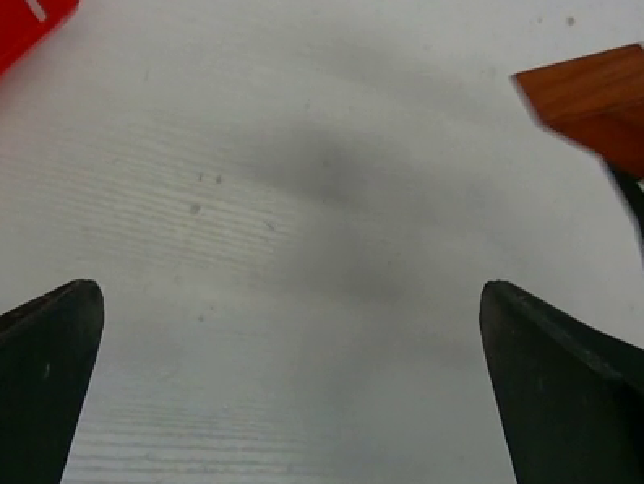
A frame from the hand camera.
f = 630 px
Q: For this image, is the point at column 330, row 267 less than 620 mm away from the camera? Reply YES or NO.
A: YES.
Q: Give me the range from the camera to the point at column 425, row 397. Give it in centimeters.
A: 31.7 cm, roughly.
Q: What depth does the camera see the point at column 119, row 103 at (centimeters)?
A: Approximately 25.5 cm.
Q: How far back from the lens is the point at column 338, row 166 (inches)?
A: 11.7 in.
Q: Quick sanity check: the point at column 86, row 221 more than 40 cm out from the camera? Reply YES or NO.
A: NO.
